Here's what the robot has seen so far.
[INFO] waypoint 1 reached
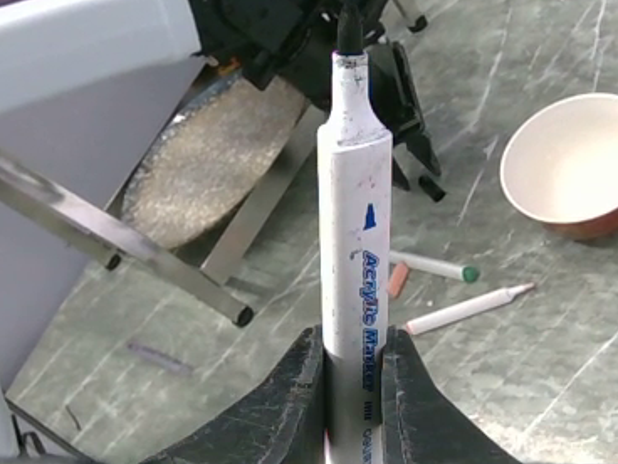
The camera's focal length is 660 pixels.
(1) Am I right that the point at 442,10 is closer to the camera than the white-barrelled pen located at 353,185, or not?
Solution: No.
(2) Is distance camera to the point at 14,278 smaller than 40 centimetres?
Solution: No.
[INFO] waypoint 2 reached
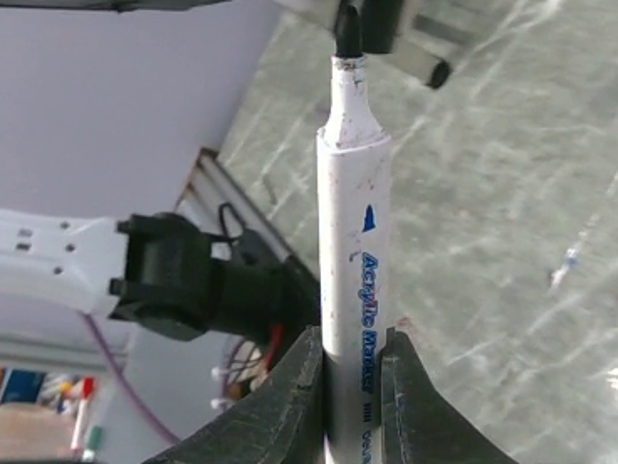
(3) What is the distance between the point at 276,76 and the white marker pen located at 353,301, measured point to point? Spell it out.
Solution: Sixty-three centimetres.
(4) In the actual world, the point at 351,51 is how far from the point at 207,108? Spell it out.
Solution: Seventy-two centimetres.
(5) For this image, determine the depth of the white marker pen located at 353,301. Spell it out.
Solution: Twelve centimetres.
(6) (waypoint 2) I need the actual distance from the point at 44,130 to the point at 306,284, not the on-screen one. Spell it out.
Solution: Thirty-seven centimetres.
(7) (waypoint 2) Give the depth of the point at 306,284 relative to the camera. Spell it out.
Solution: Fifty-seven centimetres.
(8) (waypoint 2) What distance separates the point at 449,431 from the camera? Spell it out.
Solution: Nine centimetres.
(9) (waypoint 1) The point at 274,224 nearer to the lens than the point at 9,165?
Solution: No.
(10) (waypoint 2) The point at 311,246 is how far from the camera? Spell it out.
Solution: Fifty-eight centimetres.
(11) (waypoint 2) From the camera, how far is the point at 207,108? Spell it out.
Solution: Eighty centimetres.
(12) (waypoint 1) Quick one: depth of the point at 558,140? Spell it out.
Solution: Fifty-one centimetres.
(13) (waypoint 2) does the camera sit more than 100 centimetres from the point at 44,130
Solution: No.
